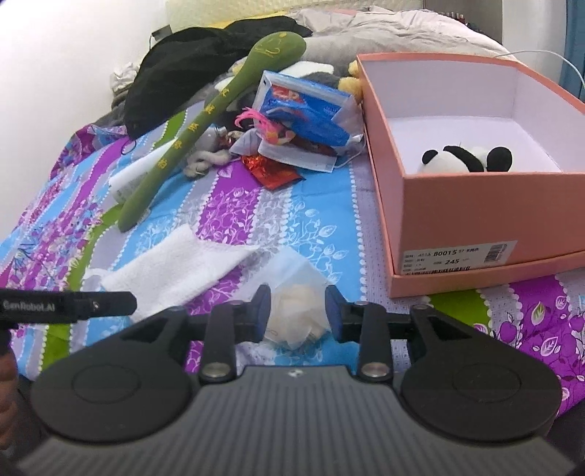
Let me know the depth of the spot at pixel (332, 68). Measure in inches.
16.1 in

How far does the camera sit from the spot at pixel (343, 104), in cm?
31.4 cm

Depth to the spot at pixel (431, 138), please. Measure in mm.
364 mm

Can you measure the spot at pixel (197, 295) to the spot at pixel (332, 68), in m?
0.405 m

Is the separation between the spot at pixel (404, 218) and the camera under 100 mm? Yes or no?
no

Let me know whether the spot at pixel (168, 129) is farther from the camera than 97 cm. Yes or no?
no

